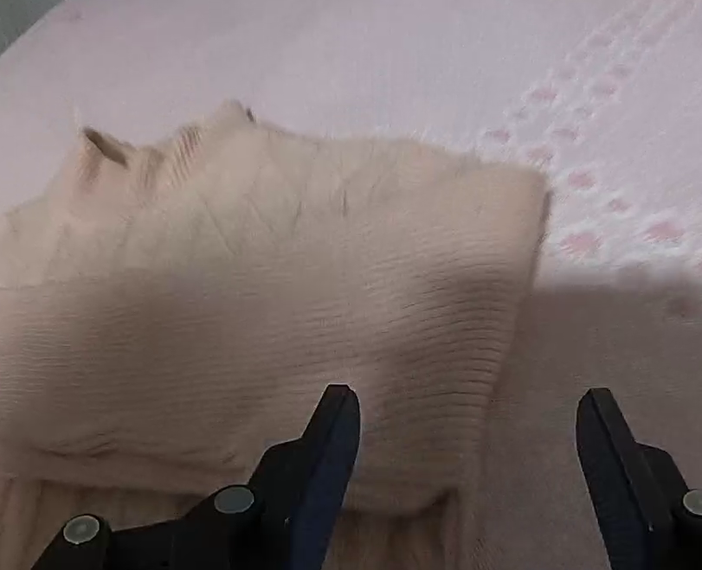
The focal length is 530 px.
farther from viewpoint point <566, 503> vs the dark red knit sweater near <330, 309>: no dark red knit sweater visible
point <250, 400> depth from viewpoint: 17 centimeters
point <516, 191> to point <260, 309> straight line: 11 centimeters
